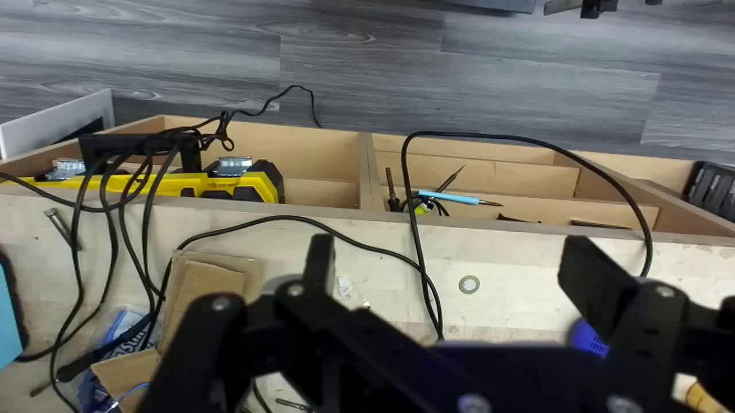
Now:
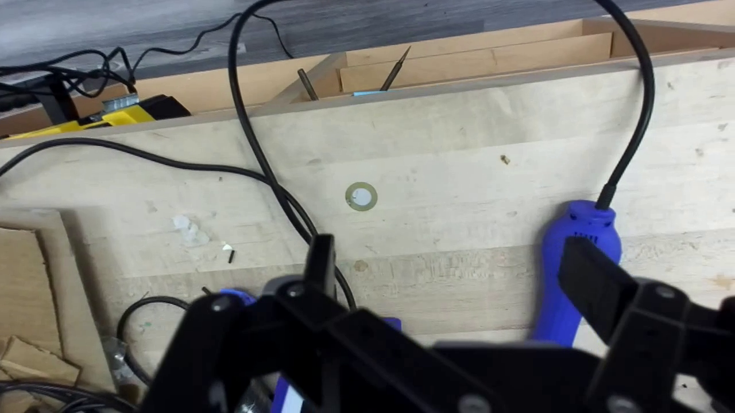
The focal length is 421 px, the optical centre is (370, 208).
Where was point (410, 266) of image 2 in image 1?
[485, 334]
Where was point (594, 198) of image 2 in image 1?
hidden
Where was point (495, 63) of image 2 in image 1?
[495, 172]
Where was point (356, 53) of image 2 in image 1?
[380, 136]
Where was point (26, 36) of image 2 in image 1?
[69, 51]
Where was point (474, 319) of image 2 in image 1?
hidden
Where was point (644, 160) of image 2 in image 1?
hidden
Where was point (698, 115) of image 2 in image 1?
[669, 271]
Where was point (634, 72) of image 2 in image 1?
[642, 242]
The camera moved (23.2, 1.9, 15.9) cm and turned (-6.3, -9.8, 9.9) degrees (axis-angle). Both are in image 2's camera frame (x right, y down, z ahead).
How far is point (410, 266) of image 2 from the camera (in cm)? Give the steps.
Same point in image 1: (485, 334)
Lens distortion: small
Corrected for the turn = (485, 334) rotated by (6.3, 9.8, -9.9) degrees = (580, 263)
Parallax in x = 580 − 410 = 170 px
Pixels from centre = 580 − 370 = 210 px
Depth = (focal length × move right − pixels from centre × move ahead) ÷ parallax = (421 × 23.2 − 210 × 15.9) ÷ 170 = (9767.2 − 3339) ÷ 170 = 6428.2 ÷ 170 = 37.8 cm
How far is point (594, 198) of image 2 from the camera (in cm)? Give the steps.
Same point in image 1: hidden, so can't triangulate
Estimated depth ≈ 33.9 cm
